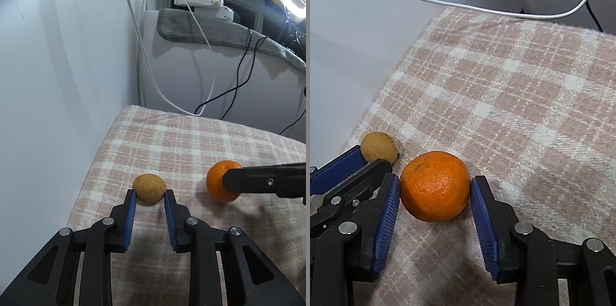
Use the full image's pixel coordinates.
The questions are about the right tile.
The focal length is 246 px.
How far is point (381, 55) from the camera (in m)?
0.234
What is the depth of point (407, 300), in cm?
12.3
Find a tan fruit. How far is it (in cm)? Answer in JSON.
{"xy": [377, 147], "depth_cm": 17.4}
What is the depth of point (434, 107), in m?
0.184
